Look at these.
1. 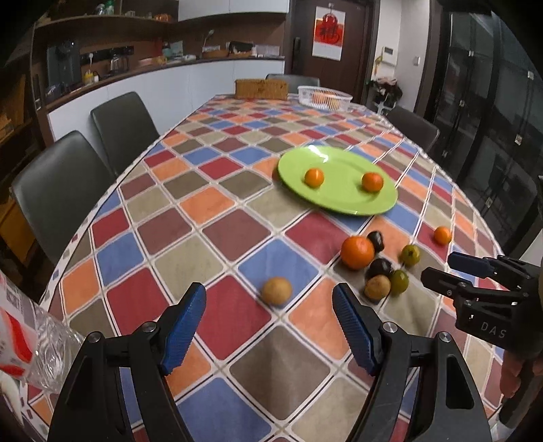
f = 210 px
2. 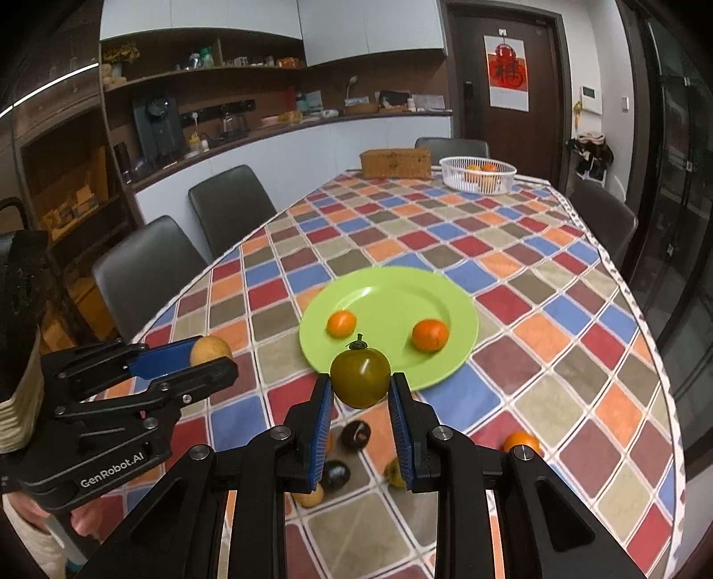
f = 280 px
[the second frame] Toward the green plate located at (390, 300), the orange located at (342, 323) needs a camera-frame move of 6.2 centimeters right, 2.8 centimeters up and 5.4 centimeters forward.
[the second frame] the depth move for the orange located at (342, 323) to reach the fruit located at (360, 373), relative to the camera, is closer
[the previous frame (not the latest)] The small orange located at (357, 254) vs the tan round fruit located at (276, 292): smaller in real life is the tan round fruit.
